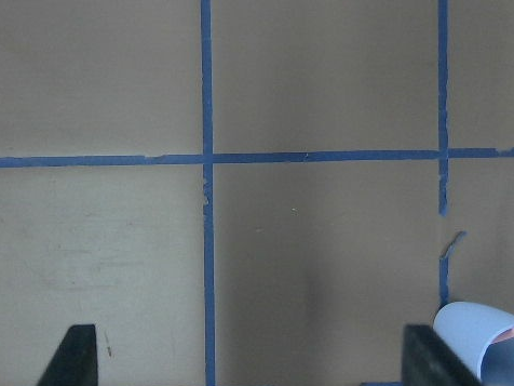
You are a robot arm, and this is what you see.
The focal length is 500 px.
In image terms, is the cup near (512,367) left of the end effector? No.
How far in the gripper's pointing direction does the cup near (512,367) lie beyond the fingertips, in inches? 11.4 inches.
